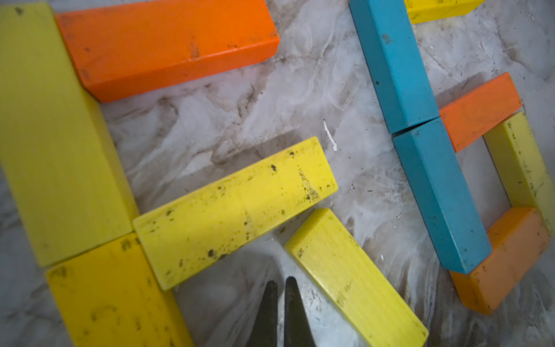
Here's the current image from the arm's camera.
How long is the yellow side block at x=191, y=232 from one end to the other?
0.086 m
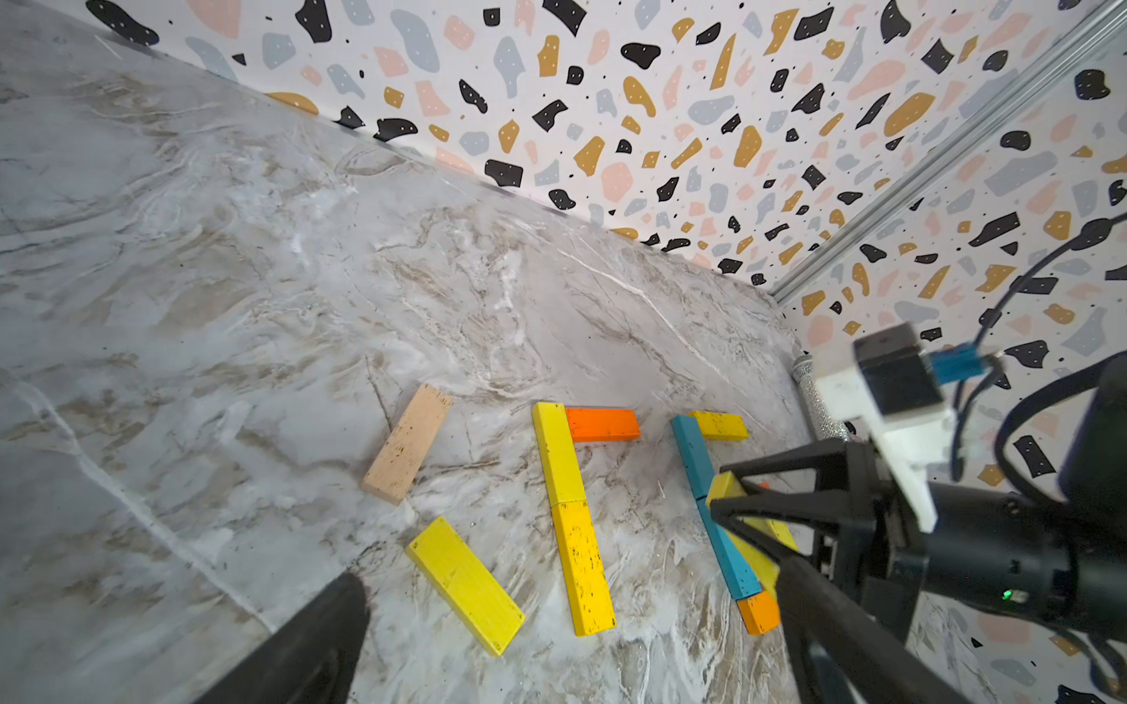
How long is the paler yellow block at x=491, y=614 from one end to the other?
0.088 m
